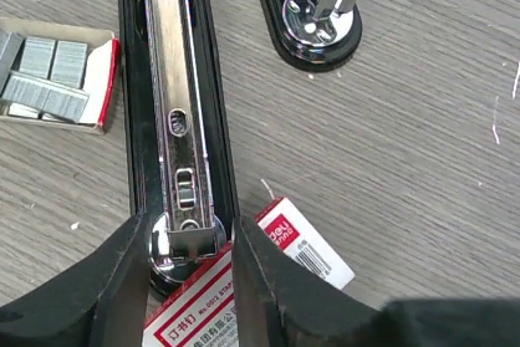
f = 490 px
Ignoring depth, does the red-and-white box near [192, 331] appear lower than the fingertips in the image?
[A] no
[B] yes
B

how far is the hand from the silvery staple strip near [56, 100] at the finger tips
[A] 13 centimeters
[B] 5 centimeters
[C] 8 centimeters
C

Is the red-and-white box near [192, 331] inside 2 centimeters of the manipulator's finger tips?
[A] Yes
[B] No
B

